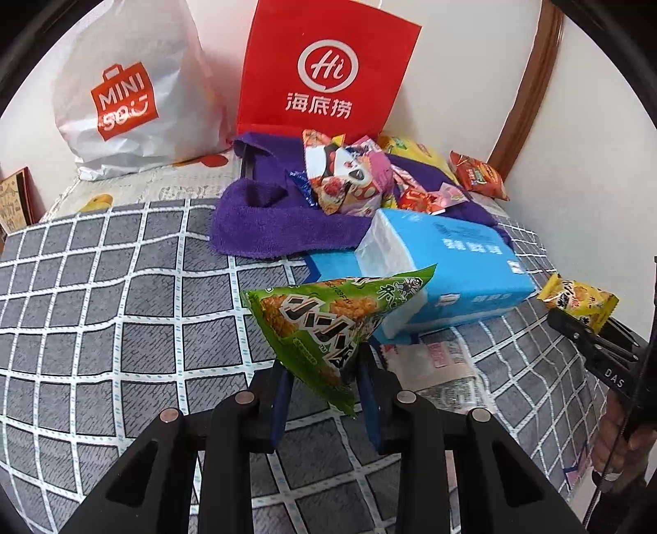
estimated depth of the spot at pixel 113,232 (cm) = 16.7
the spot at pixel 467,204 z distance from camera (cm) = 33.1
measured depth of the spot at pixel 462,200 (cm) = 30.9
camera range to the spot at pixel 273,299 (cm) = 7.8
the spot at pixel 362,452 camera depth (cm) = 11.9
